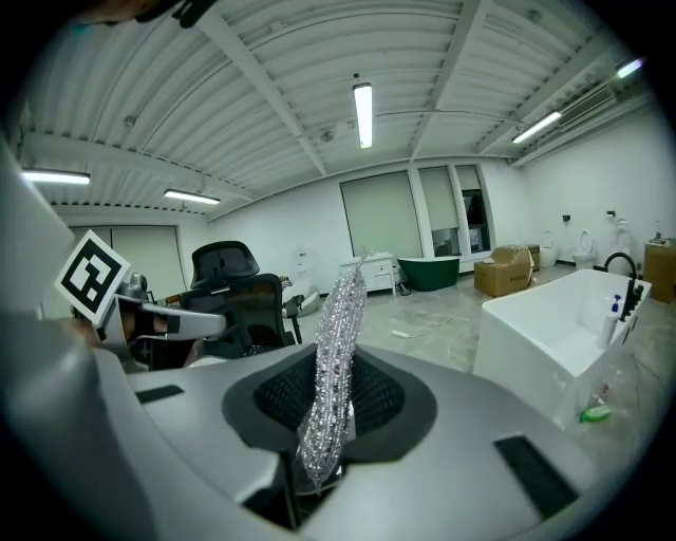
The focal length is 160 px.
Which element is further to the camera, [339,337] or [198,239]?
[198,239]

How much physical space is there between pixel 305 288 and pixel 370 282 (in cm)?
126.1

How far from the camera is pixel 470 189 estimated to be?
2.895 m

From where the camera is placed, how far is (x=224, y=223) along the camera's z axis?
12.401 ft

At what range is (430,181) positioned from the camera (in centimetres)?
306.7

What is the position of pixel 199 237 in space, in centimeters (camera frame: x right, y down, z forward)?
(-381.7, -83.7, 358.1)

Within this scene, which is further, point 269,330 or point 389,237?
point 389,237

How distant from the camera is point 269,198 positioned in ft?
11.548

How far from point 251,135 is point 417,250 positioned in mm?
3695

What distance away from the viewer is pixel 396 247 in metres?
3.365

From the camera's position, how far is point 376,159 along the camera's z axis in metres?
2.948

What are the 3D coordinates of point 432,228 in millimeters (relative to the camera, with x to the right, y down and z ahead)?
(2160, -871, 3232)

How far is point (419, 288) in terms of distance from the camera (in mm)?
2788

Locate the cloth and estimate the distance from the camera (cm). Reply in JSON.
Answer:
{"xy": [336, 348], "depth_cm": 7.8}

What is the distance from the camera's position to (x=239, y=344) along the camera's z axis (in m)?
0.472

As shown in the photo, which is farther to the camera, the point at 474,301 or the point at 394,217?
the point at 394,217

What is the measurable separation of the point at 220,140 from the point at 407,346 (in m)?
3.418

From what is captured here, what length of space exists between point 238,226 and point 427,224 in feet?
15.023
